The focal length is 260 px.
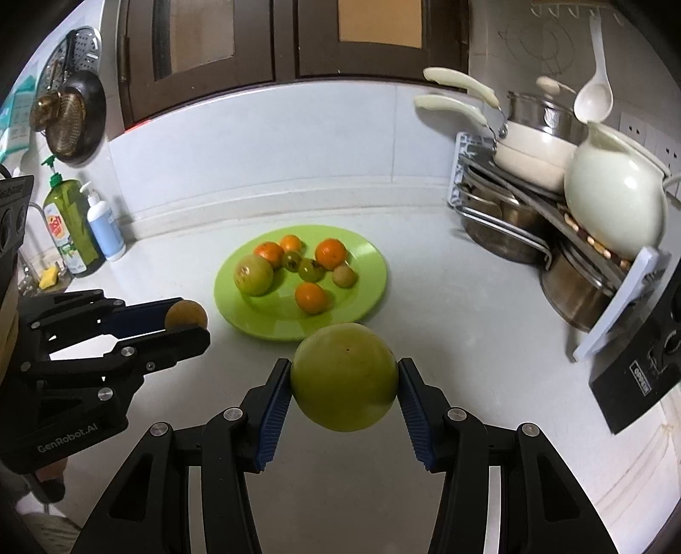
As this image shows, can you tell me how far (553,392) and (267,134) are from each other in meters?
0.563

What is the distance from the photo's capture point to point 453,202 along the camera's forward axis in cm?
48.1

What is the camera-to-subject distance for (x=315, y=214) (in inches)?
18.90

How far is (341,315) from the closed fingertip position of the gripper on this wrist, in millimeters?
145

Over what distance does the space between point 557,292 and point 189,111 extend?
665mm

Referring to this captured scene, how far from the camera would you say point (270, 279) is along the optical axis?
11.81 inches

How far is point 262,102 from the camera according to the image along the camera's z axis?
0.346m

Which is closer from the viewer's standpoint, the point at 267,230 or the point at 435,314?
the point at 435,314

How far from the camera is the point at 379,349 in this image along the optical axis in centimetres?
10.0

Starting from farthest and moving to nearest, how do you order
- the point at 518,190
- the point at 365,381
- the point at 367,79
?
the point at 367,79
the point at 518,190
the point at 365,381

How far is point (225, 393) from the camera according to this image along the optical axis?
221mm

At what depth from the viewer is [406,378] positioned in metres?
0.097

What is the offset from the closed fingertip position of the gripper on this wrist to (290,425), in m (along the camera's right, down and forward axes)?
(-0.047, 0.077, 0.073)

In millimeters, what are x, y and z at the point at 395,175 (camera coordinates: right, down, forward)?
(100, -230, 473)

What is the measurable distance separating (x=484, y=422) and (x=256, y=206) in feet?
1.625

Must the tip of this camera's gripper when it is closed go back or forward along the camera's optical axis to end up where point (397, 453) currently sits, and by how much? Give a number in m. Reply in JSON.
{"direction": "forward", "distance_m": 0.053}

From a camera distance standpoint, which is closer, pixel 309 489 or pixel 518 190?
pixel 309 489

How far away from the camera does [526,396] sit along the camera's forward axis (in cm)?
20.5

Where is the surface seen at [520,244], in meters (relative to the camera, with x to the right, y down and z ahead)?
(0.275, -0.076, 0.339)

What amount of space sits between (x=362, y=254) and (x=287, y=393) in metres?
0.270

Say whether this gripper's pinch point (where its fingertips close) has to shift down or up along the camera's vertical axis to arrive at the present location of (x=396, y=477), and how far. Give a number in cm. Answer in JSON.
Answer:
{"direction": "down", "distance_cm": 10.8}

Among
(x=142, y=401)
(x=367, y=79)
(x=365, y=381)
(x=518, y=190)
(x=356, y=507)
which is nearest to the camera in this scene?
(x=365, y=381)

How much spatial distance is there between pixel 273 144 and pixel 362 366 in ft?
1.469

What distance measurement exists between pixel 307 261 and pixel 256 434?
0.262 m

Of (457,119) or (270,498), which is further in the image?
(457,119)

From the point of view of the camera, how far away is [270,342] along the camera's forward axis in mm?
267

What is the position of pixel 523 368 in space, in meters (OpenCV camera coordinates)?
(0.195, 0.082, 0.229)
